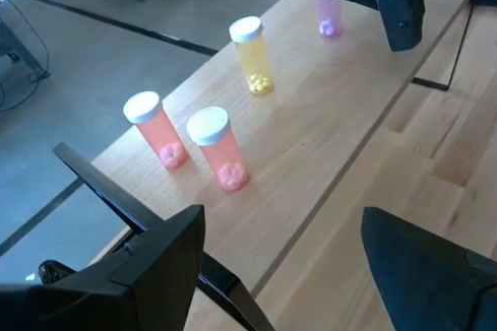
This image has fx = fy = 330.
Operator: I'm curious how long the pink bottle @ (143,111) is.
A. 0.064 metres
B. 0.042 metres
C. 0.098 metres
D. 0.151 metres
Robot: A. 0.064 metres
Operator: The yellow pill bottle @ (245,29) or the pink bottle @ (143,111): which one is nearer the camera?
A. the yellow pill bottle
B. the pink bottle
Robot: B. the pink bottle
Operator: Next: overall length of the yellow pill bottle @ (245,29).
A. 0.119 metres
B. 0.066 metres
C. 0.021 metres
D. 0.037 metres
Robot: B. 0.066 metres
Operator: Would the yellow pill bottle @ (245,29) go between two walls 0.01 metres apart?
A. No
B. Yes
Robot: A. No
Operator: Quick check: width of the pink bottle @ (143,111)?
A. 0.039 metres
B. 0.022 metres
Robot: B. 0.022 metres
